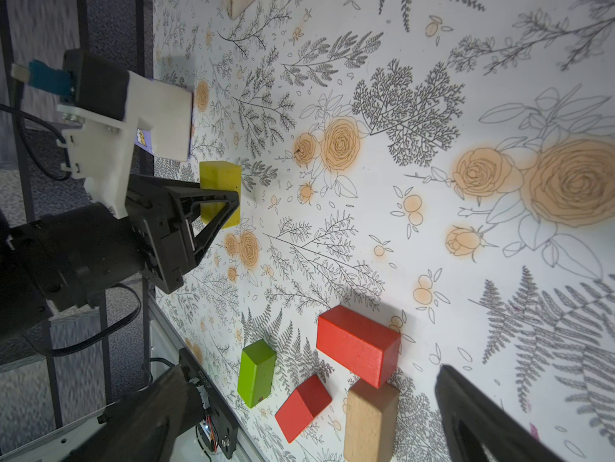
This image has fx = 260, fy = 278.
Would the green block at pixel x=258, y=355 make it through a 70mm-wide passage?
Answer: Yes
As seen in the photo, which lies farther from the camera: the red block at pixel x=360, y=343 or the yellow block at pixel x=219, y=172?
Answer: The yellow block
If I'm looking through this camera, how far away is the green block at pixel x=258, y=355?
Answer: 301mm
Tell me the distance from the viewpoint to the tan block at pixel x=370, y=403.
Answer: 189mm
